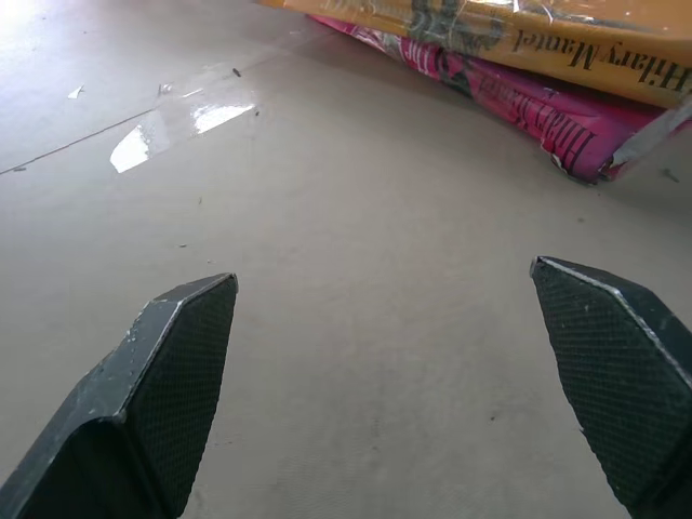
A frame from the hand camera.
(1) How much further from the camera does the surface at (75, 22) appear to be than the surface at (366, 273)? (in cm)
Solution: 13.7 centimetres
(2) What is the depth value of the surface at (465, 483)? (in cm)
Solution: 10.4 centimetres
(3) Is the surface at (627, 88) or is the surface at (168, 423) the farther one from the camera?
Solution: the surface at (627, 88)
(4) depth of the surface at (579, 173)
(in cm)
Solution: 16.8 centimetres
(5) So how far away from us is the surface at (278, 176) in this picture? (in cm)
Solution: 17.6 centimetres
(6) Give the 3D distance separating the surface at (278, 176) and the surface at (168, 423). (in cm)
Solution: 12.5 centimetres
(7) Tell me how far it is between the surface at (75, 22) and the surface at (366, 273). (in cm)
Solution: 28.5 centimetres
